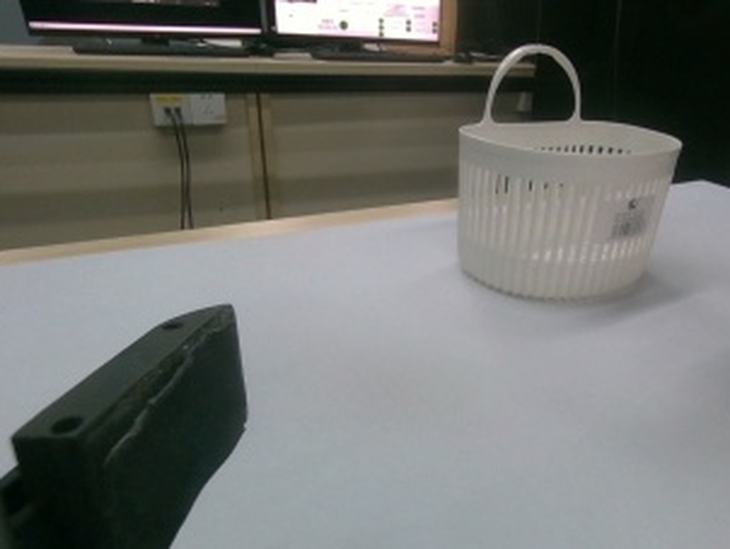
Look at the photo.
The span of the basket from edge to edge is 140 millimetres.
The distance from the camera to the basket is 311 millimetres.
